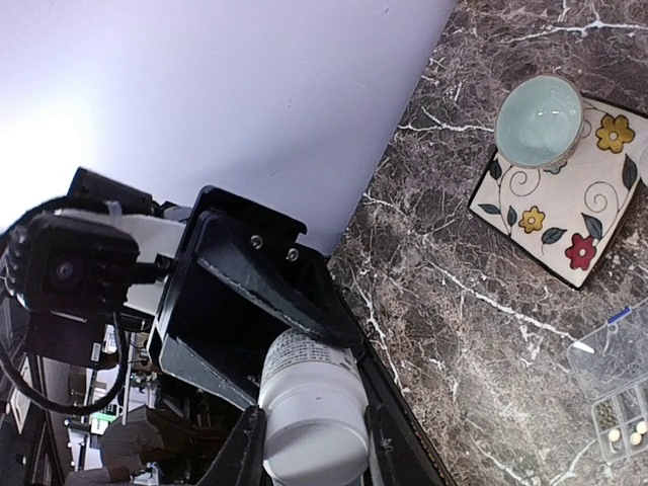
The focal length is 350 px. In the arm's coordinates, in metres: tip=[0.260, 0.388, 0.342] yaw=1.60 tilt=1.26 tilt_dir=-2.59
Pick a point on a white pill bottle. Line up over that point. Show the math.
White pill bottle: pixel (314, 400)
Going straight down, the gripper lands at: (599, 382)
Offset right in the image ≈ 0.013 m (measured in the arm's xy plane; from this camera angle, the point appears left of the landing spot)
Offset up in the image ≈ 0.005 m (measured in the arm's xy plane; from this camera angle, the point appears below the landing spot)
Image right, in the arm's axes = (cos(yaw), sin(yaw)) = (cos(1.60), sin(1.60)) = (-0.029, 1.000)
Image up, in the arm's axes = (-sin(yaw), cos(yaw)) = (-1.000, -0.029)
Move = offset right · image right + offset up · image up = 0.013 · (-0.029, 1.000) + 0.005 · (-1.000, -0.029) = (-0.005, 0.013) m
Goal = tip + move = (0.260, 0.388) + (-0.005, 0.013) = (0.255, 0.401) m
Length of the move = √((-0.005)² + 0.013²) = 0.014 m
Lined up already (within 0.02 m)? 0.014 < 0.02, so yes
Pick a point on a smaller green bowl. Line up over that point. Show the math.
Smaller green bowl: pixel (539, 126)
Going straight down, the gripper lands at: (599, 382)
Offset right in the image ≈ 0.042 m (measured in the arm's xy plane; from this camera angle, the point appears left of the landing spot)
Offset up in the image ≈ 0.287 m
Image right, in the arm's axes = (cos(yaw), sin(yaw)) = (cos(1.60), sin(1.60)) = (-0.029, 1.000)
Image up, in the arm's axes = (-sin(yaw), cos(yaw)) = (-1.000, -0.029)
Move = offset right · image right + offset up · image up = 0.042 · (-0.029, 1.000) + 0.287 · (-1.000, -0.029) = (-0.288, 0.034) m
Goal = tip + move = (0.260, 0.388) + (-0.288, 0.034) = (-0.028, 0.422) m
Length of the move = √((-0.288)² + 0.034²) = 0.290 m
Lined up already (within 0.02 m)? 0.290 ≥ 0.02, so no
